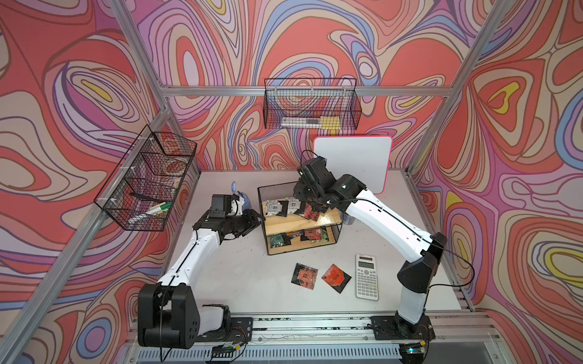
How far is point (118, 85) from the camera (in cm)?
71.2
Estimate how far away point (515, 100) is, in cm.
66.4
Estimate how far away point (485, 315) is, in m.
0.78
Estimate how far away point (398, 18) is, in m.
0.75
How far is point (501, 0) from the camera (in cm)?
68.7
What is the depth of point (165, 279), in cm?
44.0
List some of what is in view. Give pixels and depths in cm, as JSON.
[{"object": "white patterned tea bag", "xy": [273, 207], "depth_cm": 86.1}, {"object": "red tea bag black edge", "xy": [304, 276], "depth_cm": 85.9}, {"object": "aluminium base rail", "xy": [278, 340], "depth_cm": 73.1}]
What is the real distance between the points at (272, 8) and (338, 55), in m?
0.27
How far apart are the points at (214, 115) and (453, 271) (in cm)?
123.1
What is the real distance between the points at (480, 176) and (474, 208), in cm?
12.0
